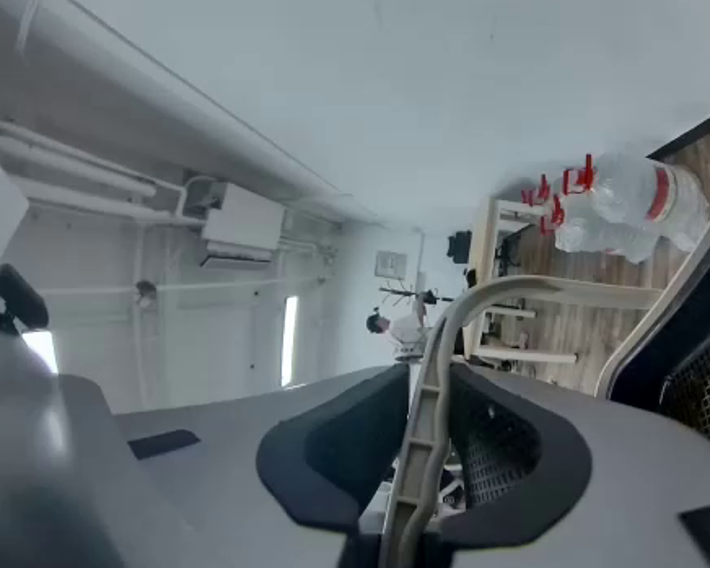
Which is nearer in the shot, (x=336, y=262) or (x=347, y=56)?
(x=347, y=56)

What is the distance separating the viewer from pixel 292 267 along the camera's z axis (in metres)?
3.191

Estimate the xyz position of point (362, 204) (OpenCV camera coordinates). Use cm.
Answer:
(4.7, -70.6, 214.7)

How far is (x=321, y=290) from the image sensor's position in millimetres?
3838

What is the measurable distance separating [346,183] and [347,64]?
110.2 cm

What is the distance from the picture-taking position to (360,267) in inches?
141.38

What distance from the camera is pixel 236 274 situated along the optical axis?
2.563 meters

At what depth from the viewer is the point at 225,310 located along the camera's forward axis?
2.566 metres

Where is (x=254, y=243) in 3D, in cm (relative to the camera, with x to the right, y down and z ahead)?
(-97.0, -36.6, 238.8)

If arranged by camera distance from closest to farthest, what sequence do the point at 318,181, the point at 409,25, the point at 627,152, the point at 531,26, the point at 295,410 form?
the point at 295,410 → the point at 531,26 → the point at 409,25 → the point at 627,152 → the point at 318,181

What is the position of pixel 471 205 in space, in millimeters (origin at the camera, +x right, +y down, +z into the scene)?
(819, -555, 1563)

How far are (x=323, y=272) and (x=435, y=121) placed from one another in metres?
3.100

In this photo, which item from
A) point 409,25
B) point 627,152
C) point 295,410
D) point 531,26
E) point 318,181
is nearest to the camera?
point 295,410

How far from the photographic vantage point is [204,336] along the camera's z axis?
7.878 ft

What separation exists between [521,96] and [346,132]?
2.305ft

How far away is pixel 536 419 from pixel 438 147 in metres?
1.083

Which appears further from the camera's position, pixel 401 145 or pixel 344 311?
pixel 344 311

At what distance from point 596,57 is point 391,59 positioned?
0.515 m

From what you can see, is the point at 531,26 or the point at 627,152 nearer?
the point at 531,26

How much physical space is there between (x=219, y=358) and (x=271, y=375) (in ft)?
2.626

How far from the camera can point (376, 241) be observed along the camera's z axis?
3.477 m

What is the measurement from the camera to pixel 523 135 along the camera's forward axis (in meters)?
0.637

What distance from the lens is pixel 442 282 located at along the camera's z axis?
10.427 feet
